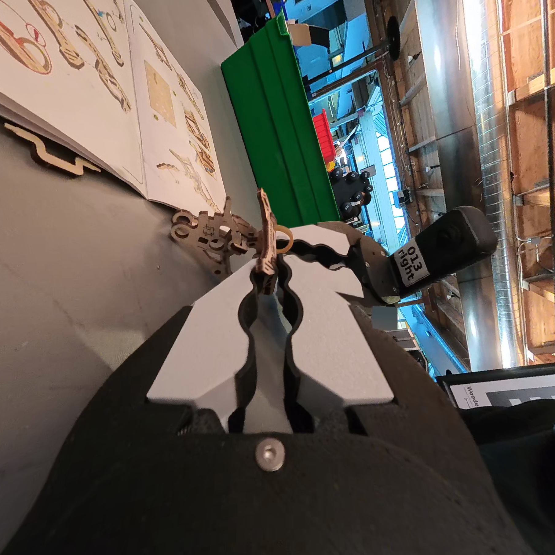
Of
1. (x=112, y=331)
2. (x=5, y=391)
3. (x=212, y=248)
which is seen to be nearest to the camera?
(x=5, y=391)

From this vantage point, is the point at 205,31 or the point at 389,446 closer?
the point at 389,446

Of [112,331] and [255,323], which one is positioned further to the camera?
[255,323]

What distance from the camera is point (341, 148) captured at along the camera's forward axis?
3279 mm

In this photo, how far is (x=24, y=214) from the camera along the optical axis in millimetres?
84

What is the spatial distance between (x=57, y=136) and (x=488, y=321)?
554.5 centimetres

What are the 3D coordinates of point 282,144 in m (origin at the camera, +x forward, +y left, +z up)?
(0.351, -0.006, 0.187)

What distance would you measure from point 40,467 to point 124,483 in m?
0.054

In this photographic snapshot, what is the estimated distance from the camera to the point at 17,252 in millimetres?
80

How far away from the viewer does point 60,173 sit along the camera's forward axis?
0.100 meters

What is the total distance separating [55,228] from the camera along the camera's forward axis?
0.093 m

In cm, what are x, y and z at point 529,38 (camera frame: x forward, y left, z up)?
(295.8, -287.2, 273.9)

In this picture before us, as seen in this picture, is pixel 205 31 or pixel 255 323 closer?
pixel 255 323

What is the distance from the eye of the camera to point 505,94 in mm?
2948

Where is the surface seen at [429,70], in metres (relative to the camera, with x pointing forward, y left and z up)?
(3.473, -2.062, 2.814)

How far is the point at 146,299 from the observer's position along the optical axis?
12.4 cm

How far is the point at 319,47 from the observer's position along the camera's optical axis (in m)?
5.028

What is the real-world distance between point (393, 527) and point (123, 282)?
0.124 m

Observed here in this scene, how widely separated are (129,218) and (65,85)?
0.056 meters

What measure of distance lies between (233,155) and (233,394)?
309 mm

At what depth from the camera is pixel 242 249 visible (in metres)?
0.149

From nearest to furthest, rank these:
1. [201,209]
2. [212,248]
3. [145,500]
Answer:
[145,500], [212,248], [201,209]

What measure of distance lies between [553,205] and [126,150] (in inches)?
159.93
